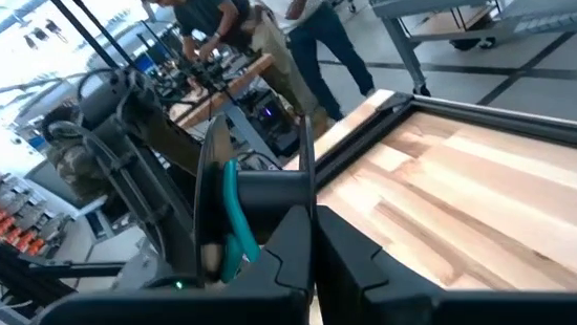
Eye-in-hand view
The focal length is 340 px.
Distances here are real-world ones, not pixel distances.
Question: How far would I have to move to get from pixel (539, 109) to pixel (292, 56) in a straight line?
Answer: Approximately 1.46 meters.

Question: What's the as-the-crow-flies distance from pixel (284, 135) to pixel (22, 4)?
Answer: It comes to 3.68 meters.

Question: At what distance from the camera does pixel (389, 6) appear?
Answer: Looks like 1.84 meters.

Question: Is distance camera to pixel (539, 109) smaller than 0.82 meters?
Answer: nope

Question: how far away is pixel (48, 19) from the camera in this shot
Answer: It's 4.06 meters away.

